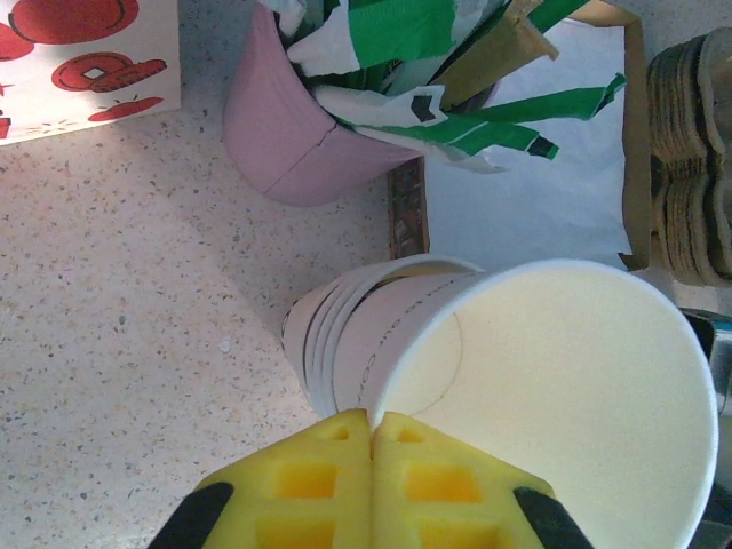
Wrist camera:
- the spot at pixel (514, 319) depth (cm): 14.4
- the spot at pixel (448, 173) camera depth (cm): 31.9
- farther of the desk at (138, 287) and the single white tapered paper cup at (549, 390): desk
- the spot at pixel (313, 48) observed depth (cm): 12.8
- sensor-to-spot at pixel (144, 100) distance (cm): 25.2
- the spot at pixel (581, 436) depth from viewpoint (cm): 13.1
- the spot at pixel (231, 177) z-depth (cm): 29.5
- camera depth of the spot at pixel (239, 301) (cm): 29.7
